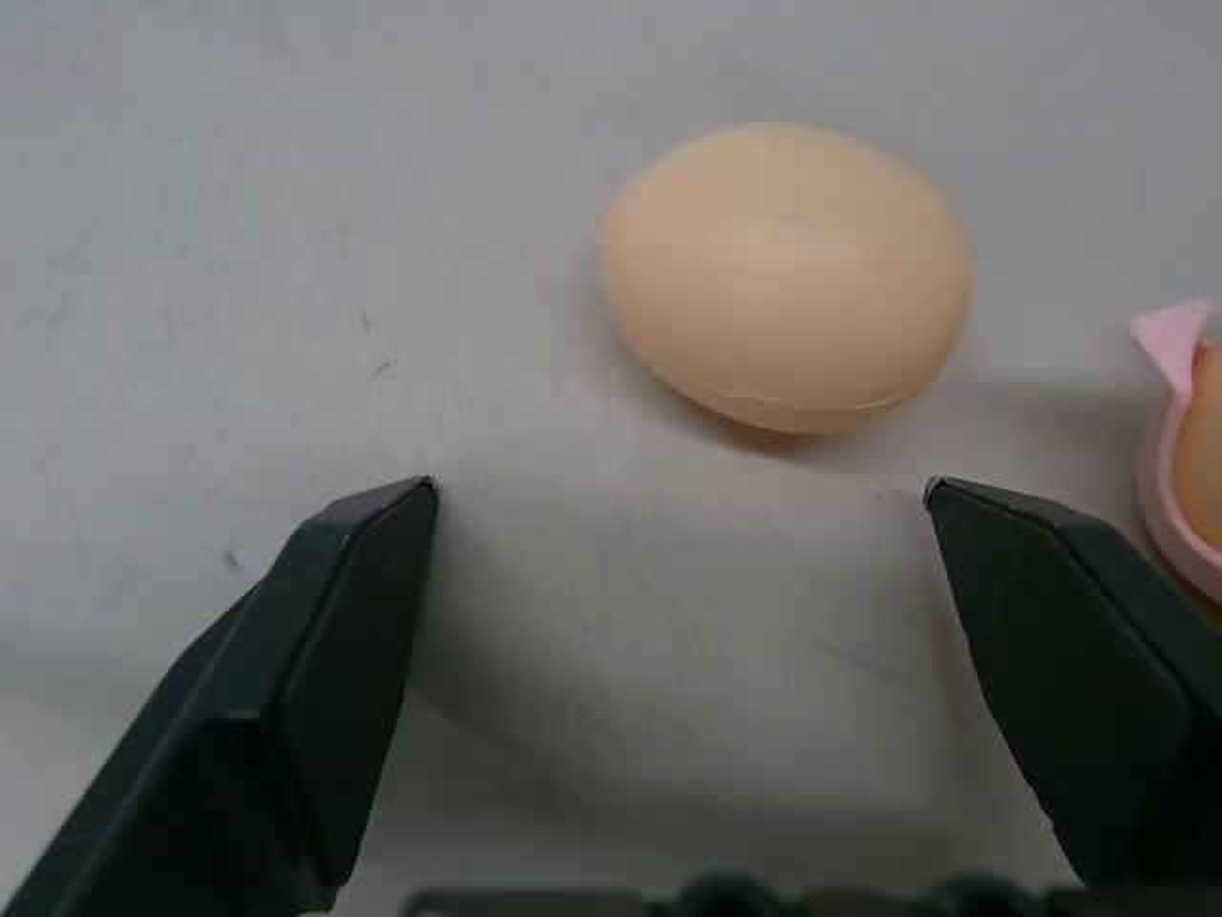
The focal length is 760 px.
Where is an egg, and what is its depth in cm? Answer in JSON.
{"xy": [787, 266], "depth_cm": 9.5}
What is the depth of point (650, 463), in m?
0.11
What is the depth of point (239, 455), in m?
0.10
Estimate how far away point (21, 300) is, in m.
0.11
